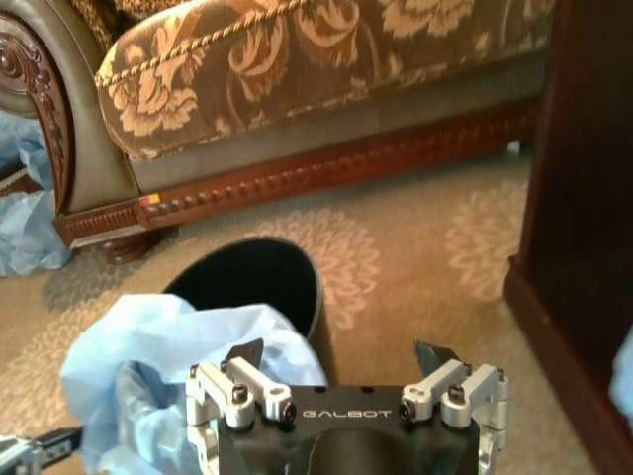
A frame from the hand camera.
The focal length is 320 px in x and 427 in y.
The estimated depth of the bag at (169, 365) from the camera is 0.300 m.
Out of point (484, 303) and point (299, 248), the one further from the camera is point (484, 303).
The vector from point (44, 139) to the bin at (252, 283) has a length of 0.738 m.
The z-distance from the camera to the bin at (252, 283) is 0.461 m.
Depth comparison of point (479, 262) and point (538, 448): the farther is point (479, 262).
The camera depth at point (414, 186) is 0.958 m.
